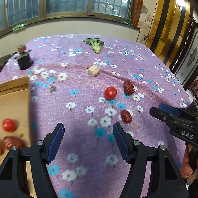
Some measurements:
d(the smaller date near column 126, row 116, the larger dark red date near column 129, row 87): 0.084 m
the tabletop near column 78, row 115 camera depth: 0.192 m
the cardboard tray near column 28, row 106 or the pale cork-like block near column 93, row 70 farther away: The pale cork-like block
